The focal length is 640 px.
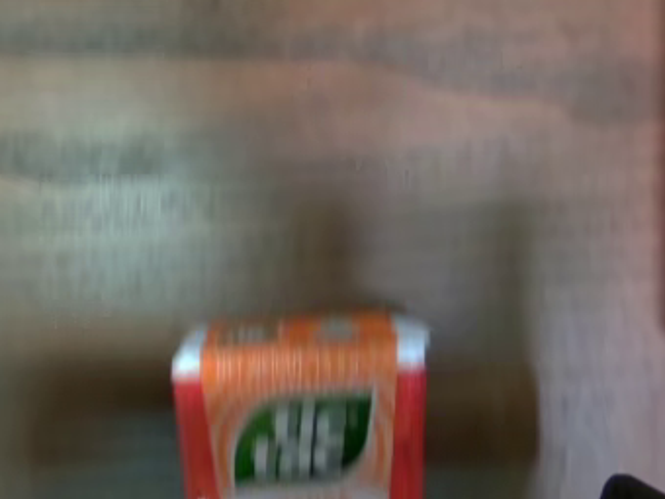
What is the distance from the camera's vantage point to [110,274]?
0.10 m

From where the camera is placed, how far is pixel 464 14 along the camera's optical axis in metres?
0.10

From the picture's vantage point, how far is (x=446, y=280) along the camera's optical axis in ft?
0.35

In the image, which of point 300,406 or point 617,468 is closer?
point 300,406

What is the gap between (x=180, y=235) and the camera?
0.10 m

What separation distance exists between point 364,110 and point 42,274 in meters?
0.06

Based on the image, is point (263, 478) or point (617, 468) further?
point (617, 468)

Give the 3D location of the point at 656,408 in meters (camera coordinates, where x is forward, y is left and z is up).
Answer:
(0.114, -0.056, -0.028)

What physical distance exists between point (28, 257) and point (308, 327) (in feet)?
0.16

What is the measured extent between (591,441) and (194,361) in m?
0.07

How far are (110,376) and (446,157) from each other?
0.07m

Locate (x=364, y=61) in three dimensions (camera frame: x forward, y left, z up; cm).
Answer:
(10.2, -0.5, 2.9)

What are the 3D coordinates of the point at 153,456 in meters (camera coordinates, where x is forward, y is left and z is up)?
(0.109, 0.032, -0.037)

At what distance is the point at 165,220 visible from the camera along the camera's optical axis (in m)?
0.10

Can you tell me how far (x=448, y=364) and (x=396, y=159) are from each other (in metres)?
0.04

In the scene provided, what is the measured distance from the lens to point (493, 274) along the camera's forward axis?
10.9 cm

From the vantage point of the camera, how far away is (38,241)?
101mm

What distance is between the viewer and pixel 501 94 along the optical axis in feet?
0.34

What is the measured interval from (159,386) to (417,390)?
4.4cm

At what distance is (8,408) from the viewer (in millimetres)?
105
